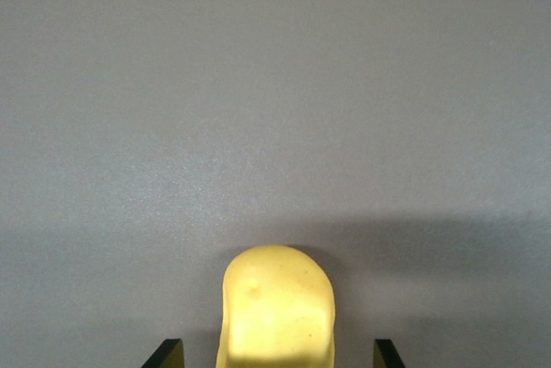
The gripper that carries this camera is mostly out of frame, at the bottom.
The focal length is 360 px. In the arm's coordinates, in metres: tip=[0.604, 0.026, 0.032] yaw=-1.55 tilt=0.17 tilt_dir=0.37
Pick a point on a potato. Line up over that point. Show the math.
Potato: at (275, 347)
Spot straight below the gripper: (279, 366)
Offset right in the picture ≈ 0.001 m
Offset up in the picture ≈ 0.013 m
Picture right, in the arm's axes = (cos(yaw), sin(yaw)) = (cos(-1.55), sin(-1.55)) = (0.021, -1.000)
Picture up, in the arm's axes = (-sin(yaw), cos(yaw)) = (1.000, 0.021)
Move = offset right × picture right + offset up × picture up = 0.001 × (0.021, -1.000) + 0.013 × (1.000, 0.021) = (0.013, -0.001) m
Goal = tip + move = (0.604, 0.026) + (0.013, -0.001) = (0.617, 0.025) m
Distance to move = √(0.013² + (-0.001)²) = 0.013 m
Lined up to begin with (within 0.02 m)? 0.013 < 0.02, so yes
